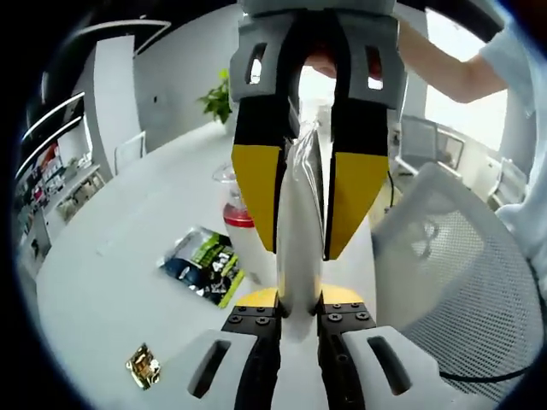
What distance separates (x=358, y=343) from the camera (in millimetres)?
49

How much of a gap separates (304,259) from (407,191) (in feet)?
0.841

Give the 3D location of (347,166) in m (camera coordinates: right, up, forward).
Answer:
(0.020, 0.016, 0.062)

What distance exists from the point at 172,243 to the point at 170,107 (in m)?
2.755

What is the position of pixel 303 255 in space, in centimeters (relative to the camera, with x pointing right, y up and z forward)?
(0.5, -1.8, 6.9)

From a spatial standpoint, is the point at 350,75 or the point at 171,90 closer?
the point at 350,75

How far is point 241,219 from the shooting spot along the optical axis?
5.93 inches

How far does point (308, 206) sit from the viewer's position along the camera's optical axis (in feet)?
0.209

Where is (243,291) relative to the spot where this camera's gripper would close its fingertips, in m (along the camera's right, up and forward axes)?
(-0.064, -0.059, 0.097)

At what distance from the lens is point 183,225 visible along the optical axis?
32.4cm

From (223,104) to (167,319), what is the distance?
2.981ft

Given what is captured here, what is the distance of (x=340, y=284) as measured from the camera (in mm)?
228

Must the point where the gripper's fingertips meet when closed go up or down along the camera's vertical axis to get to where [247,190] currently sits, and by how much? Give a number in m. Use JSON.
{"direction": "up", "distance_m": 0.059}

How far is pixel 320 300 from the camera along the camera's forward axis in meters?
0.089

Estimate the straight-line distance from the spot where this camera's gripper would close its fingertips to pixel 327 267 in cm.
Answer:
14.4

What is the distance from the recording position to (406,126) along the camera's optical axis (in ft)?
3.306

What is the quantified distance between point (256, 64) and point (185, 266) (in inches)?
11.28

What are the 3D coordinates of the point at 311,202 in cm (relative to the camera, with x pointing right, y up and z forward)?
(0.7, 0.3, 6.4)

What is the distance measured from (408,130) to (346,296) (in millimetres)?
1383

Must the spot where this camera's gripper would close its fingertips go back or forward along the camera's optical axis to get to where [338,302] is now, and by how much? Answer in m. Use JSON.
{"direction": "back", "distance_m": 0.043}

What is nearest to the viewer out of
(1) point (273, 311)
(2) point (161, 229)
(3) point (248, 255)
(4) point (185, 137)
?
(1) point (273, 311)

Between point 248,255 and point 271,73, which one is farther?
point 248,255

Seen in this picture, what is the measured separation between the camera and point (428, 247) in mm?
193

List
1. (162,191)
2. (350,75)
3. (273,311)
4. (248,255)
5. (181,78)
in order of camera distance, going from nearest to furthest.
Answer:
(350,75) → (273,311) → (248,255) → (162,191) → (181,78)

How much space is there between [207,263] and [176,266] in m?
0.059

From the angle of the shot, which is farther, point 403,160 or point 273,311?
point 403,160

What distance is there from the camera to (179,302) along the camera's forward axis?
197 mm
